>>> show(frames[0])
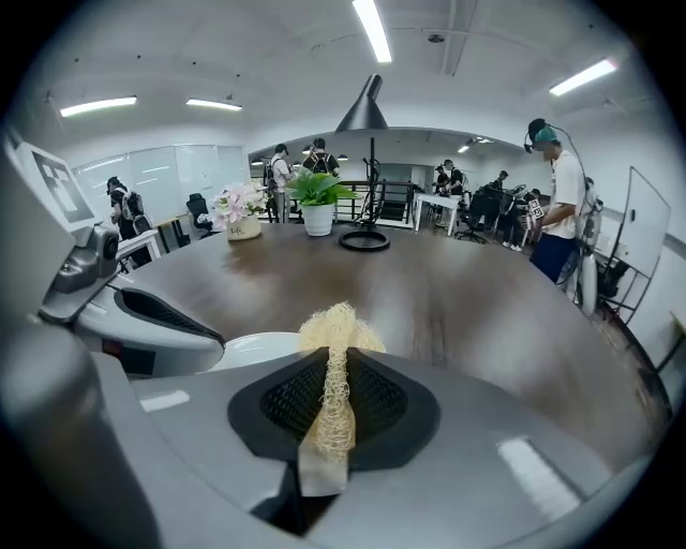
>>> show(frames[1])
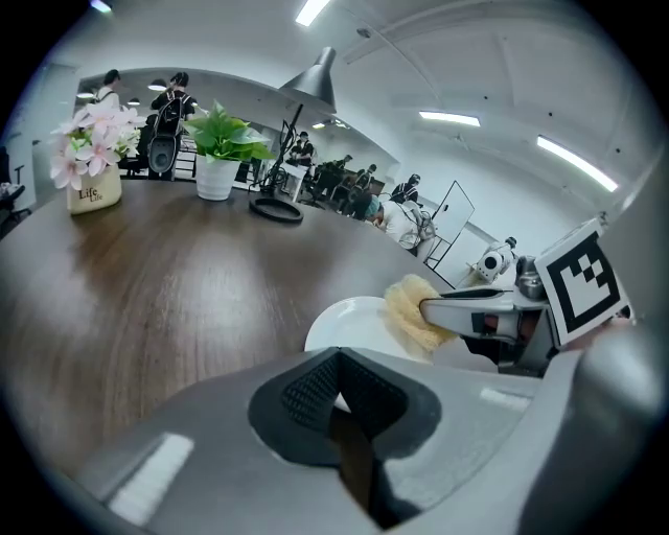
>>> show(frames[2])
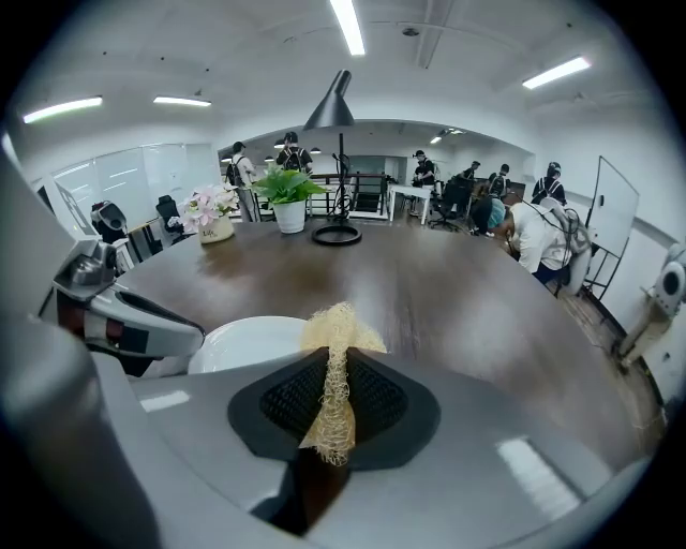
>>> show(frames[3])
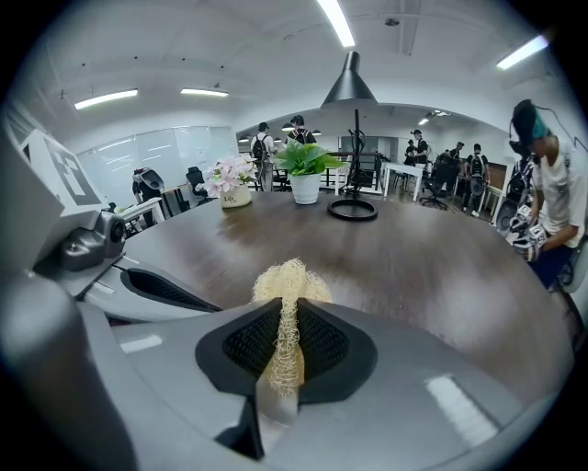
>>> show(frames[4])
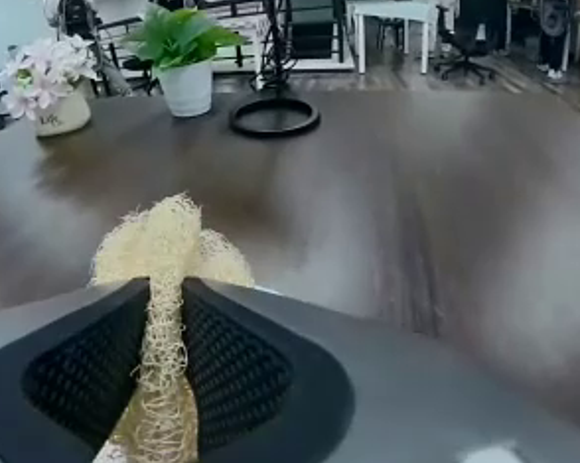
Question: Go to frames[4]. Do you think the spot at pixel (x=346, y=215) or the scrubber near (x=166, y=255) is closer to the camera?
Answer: scrubber near (x=166, y=255)

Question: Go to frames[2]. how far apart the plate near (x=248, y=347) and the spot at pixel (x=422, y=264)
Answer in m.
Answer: 0.32

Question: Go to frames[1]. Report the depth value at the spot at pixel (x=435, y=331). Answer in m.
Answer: 0.16

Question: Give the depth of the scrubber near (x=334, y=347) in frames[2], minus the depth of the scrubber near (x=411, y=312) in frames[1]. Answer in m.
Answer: -0.07

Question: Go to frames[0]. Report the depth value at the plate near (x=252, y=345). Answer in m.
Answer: 0.14

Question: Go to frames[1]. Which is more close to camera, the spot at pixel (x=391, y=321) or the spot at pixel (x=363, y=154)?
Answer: spot at pixel (x=391, y=321)

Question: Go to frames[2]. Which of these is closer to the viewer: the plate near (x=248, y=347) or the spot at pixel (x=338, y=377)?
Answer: spot at pixel (x=338, y=377)

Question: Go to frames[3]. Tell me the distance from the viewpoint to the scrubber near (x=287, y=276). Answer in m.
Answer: 0.12

